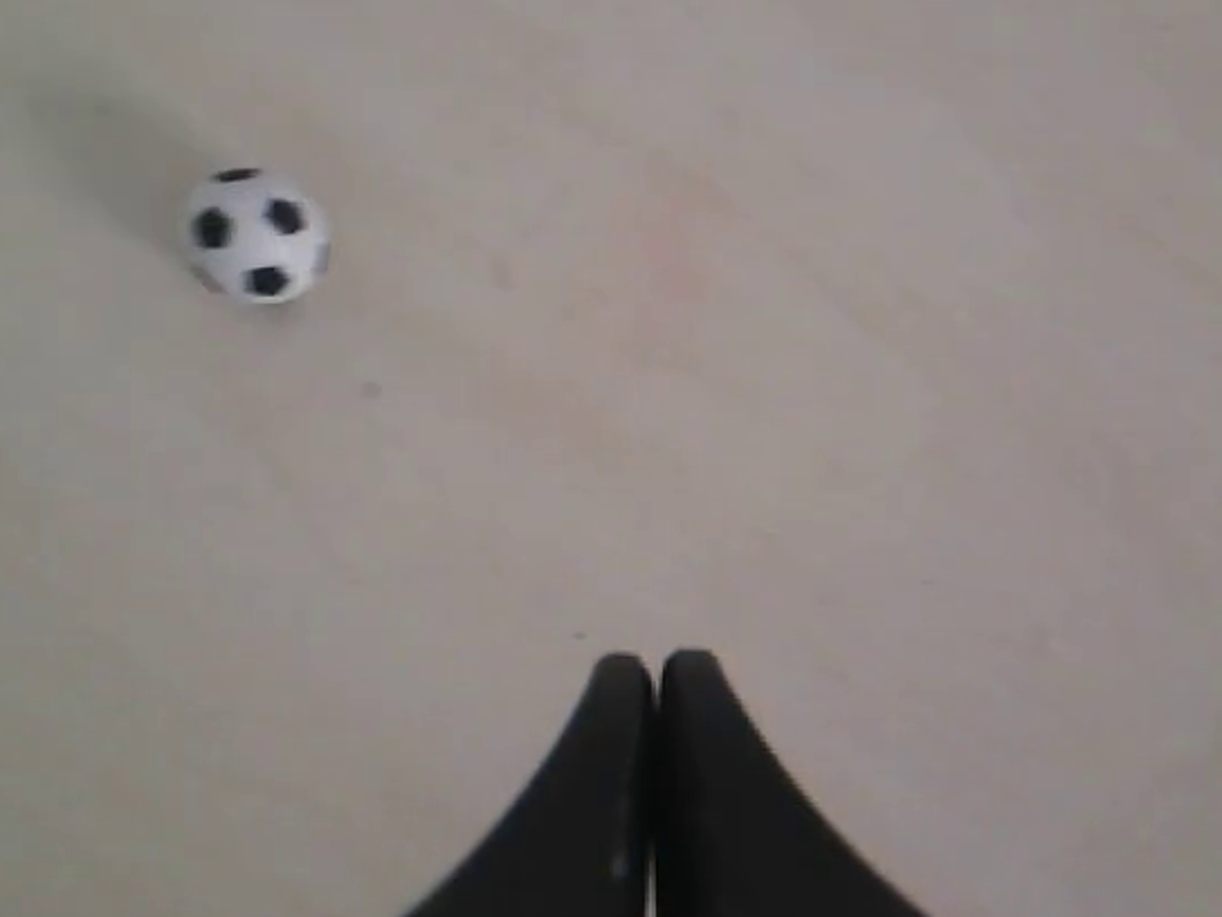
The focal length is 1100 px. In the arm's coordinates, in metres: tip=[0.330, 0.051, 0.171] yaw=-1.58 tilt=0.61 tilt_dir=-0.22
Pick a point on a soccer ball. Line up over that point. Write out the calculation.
Soccer ball: pixel (257, 234)
Spot straight below the gripper: (546, 716)
Gap right in the image ≈ -0.079 m
Gap up in the image ≈ 0.117 m
Image right, in the arm's axes = (cos(yaw), sin(yaw)) = (cos(-1.58), sin(-1.58)) = (-0.009, -1.000)
Image up, in the arm's axes = (-sin(yaw), cos(yaw)) = (1.000, -0.009)
Move = gap right × image right + gap up × image up = -0.079 × (-0.009, -1.000) + 0.117 × (1.000, -0.009) = (0.118, 0.078) m
New position = tip + move = (0.330, 0.051) + (0.118, 0.078) = (0.448, 0.129) m
Length of the move = √(0.118² + 0.078²) = 0.141 m
Lined up to begin with (within 0.02 m)? 0.141 ≥ 0.02, so no
